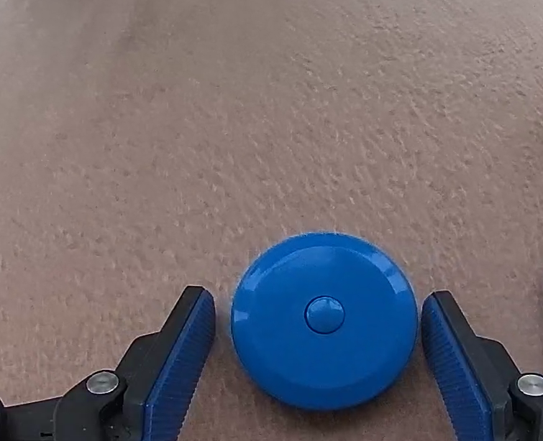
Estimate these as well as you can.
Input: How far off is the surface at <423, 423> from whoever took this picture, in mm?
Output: I'd say 108 mm.
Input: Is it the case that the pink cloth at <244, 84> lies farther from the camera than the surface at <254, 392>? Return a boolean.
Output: True
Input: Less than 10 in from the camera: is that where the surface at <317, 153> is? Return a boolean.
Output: True
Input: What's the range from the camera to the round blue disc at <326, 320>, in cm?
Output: It's about 10.5 cm away.
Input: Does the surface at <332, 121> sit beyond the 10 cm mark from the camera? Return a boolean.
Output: True
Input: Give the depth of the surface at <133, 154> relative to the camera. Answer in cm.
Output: About 16.2 cm from the camera.
